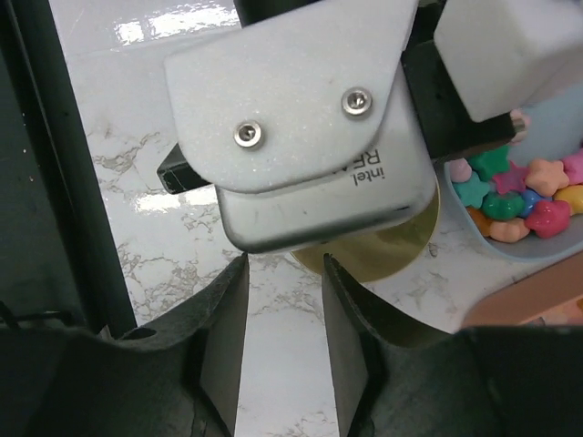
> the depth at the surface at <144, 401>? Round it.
0.06 meters
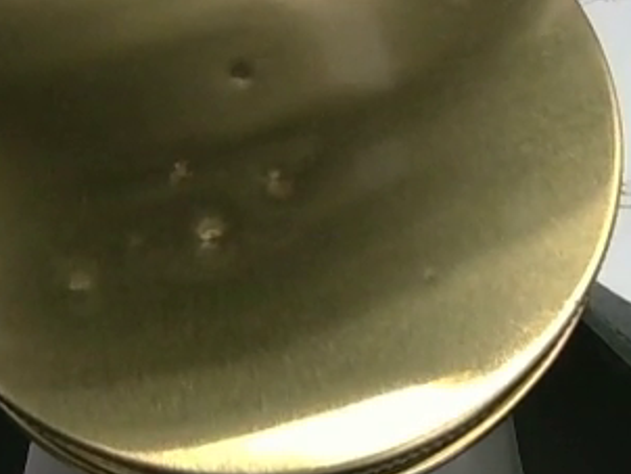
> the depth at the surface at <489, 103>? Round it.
0.09 meters
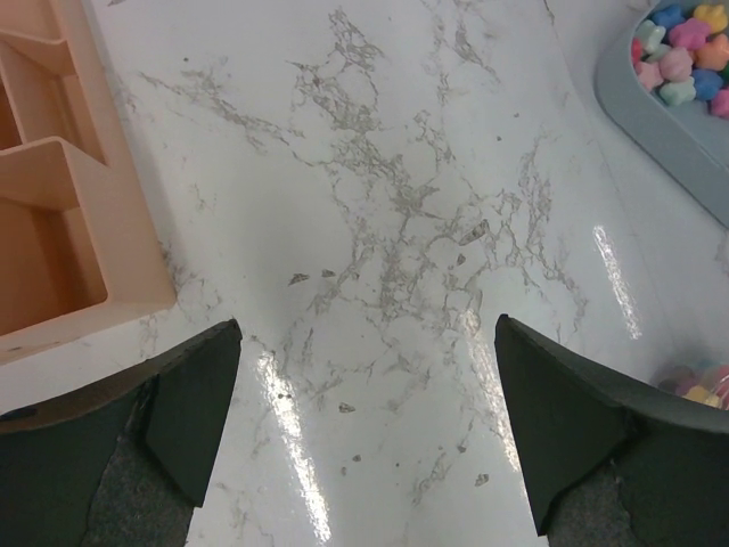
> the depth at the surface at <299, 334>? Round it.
0.30 meters
